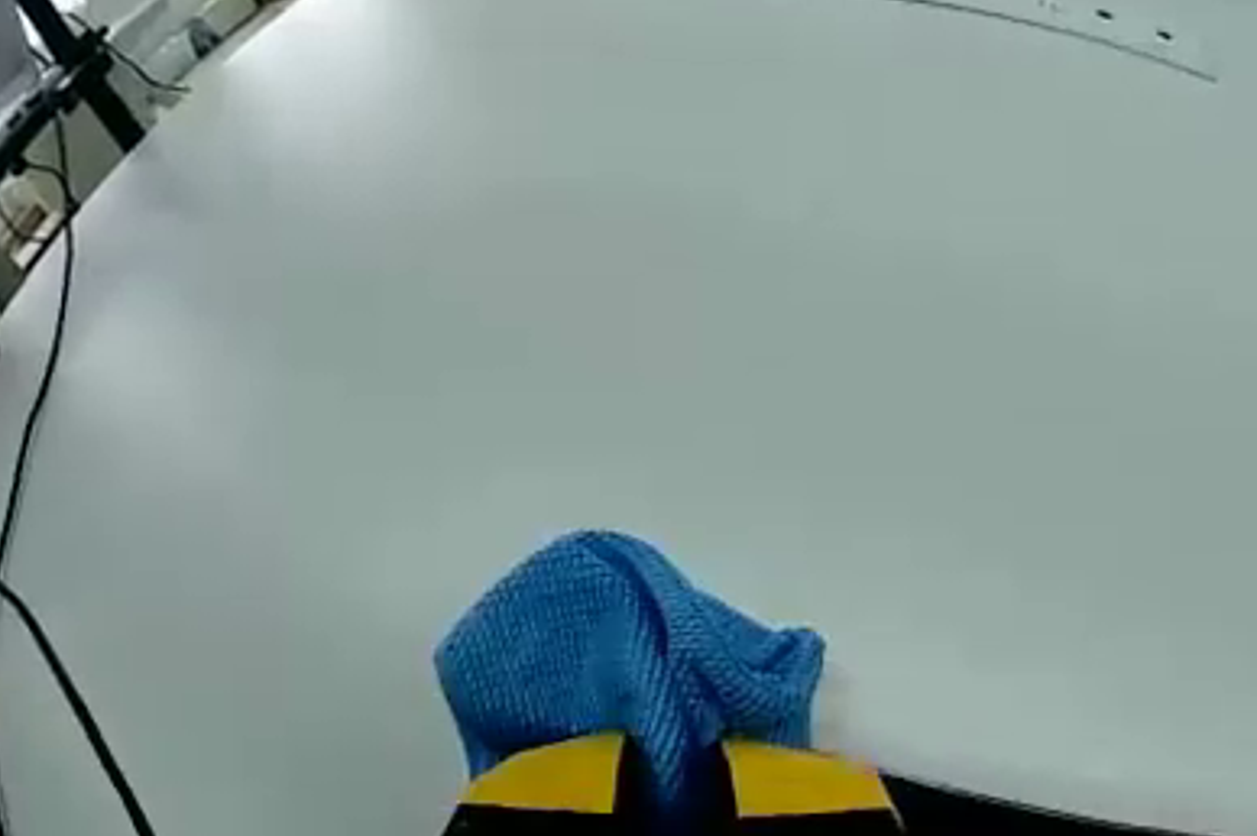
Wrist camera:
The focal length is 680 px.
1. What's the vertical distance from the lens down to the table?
5.8 in
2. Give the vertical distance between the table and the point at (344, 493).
0.0 in
